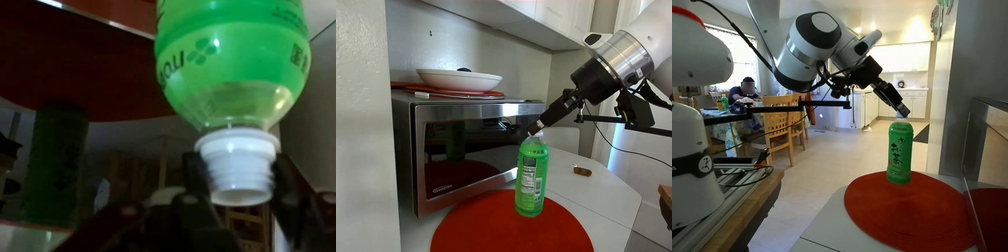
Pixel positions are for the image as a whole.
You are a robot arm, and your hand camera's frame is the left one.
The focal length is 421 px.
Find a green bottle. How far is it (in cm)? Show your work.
Position in the image: (233, 2)
Edge pixels: (155, 66), (309, 66)
Size in pixels = 309 − 155 = 154 px
True size ≈ 6.1 cm
Distance = focal length × true size / size in pixels = 421 × 6.1 / 154 = 16.7 cm
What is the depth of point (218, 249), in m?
0.096
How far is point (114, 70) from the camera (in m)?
0.404
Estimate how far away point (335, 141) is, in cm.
44.6
